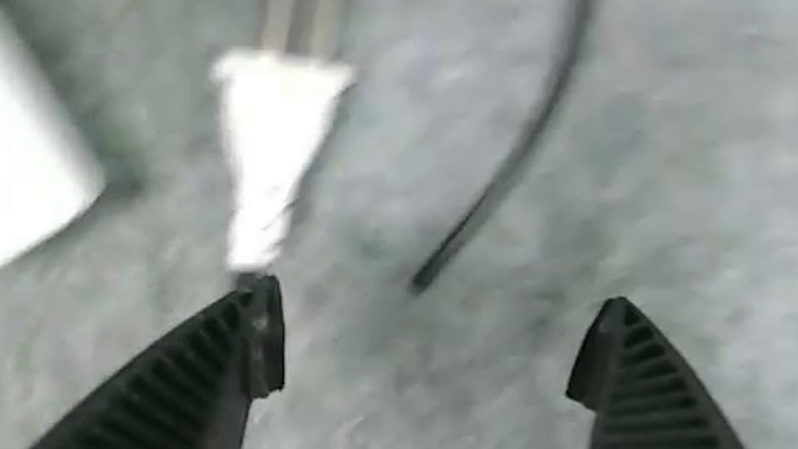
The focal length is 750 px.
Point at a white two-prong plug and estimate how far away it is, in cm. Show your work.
Location: (278, 92)
Endpoints: (221, 102), (320, 144)
Size in the image = √((320 - 221)² + (144 - 102)²) = 108 px
True size ≈ 2.2 cm
Depth = focal length × true size / size in the image = 750 × 2.2 / 108 = 15.3 cm
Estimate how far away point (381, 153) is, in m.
0.158
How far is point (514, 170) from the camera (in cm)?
16.3
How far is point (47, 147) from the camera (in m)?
0.130
